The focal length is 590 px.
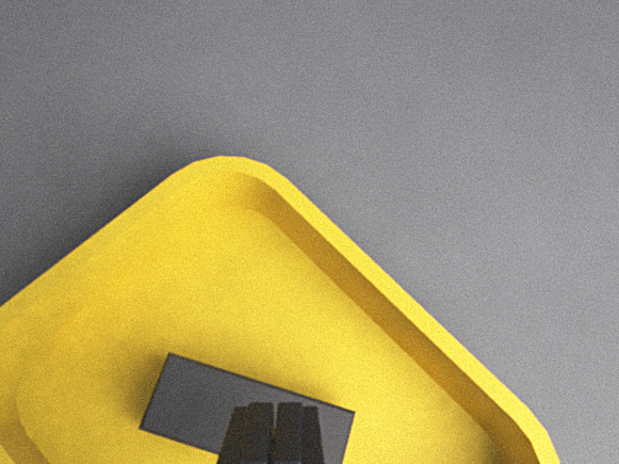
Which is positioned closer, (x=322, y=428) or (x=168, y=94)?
(x=322, y=428)

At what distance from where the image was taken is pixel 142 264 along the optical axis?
225mm

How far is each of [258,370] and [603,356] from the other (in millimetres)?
133

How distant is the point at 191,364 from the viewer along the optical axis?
192 millimetres

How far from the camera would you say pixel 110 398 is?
206 millimetres

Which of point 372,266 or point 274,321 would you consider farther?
point 274,321

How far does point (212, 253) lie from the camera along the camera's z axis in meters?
0.228

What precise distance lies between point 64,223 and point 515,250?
0.181 meters

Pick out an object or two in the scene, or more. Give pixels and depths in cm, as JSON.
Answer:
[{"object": "tray", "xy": [247, 313], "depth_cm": 22.1}, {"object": "block", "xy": [210, 400], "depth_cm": 18.8}]

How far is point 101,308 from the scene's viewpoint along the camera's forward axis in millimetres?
217

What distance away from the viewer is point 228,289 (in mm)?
223

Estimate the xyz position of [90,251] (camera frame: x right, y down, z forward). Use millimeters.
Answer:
(-72, 6, 193)

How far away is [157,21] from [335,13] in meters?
0.083

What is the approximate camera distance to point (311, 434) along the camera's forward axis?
14.0 centimetres

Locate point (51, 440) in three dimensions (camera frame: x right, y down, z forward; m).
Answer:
(-0.087, 0.070, 0.200)

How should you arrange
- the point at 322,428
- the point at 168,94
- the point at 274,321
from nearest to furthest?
the point at 322,428 < the point at 274,321 < the point at 168,94

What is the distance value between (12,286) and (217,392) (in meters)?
0.093

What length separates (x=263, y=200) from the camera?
221 mm
